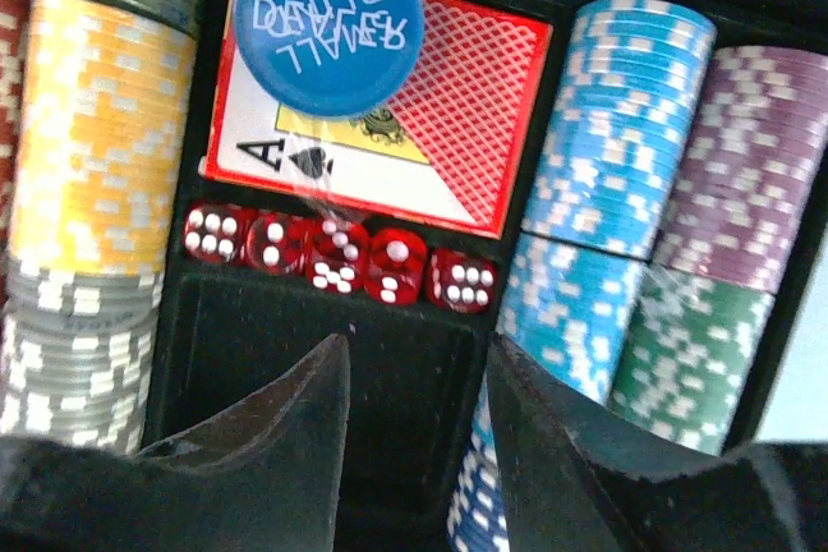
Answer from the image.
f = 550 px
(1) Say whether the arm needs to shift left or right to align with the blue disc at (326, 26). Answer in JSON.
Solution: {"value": "left"}
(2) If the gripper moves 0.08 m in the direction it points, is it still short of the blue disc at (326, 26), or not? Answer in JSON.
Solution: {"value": false}
